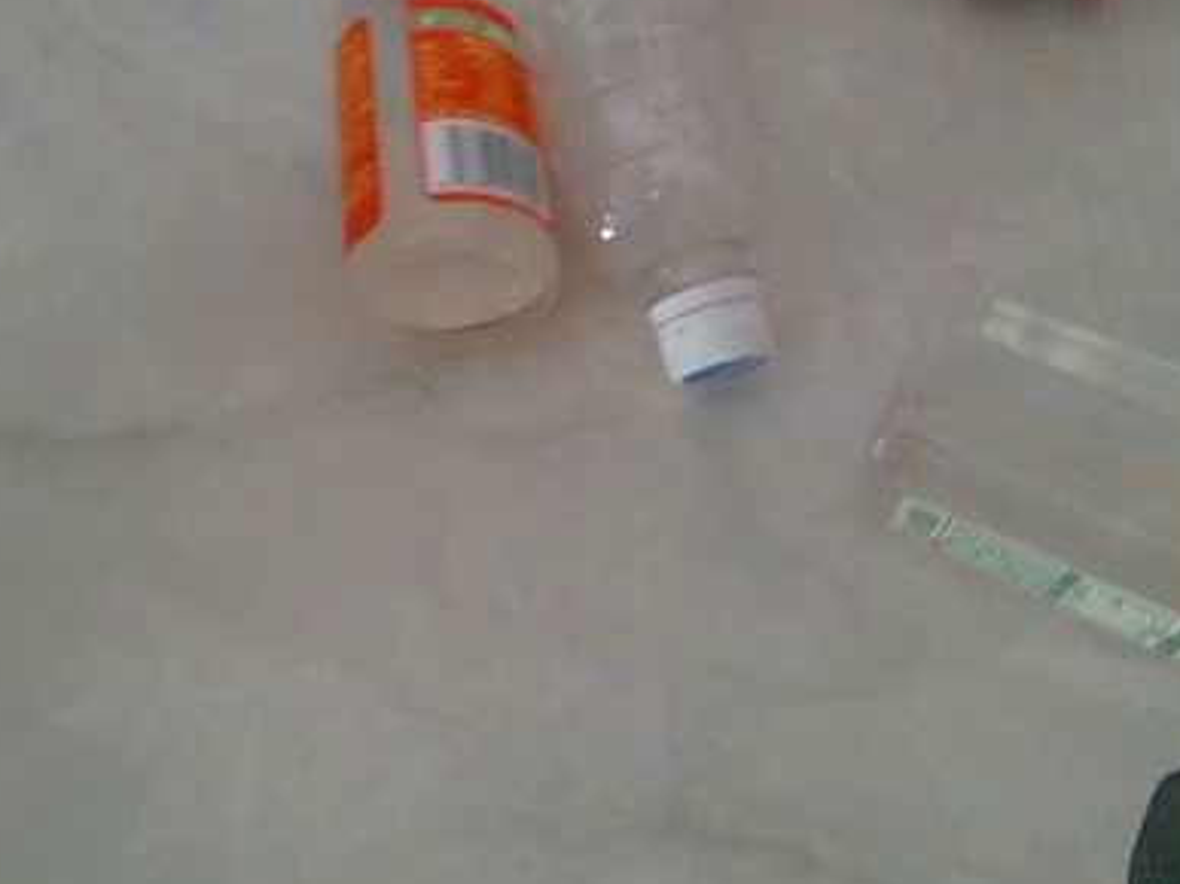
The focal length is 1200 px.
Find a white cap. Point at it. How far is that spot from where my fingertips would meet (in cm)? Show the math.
Where the fingertips would meet: pixel (541, 846), depth ≈ 9.3 cm
White cap: pixel (715, 336), depth ≈ 31.7 cm
Ahead = object depth - fingertip depth = 31.7 - 9.3 = 22.4 cm
Right of the fingertips ≈ 4.9 cm
Down from the fingertips ≈ -5.0 cm
Total distance = √(ahead² + right² + down²) = √(22.4² + 4.9² + (-5.0)²) = 23.5 cm
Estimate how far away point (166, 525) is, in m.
0.352
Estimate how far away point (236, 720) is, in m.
0.327
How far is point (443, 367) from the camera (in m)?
0.357
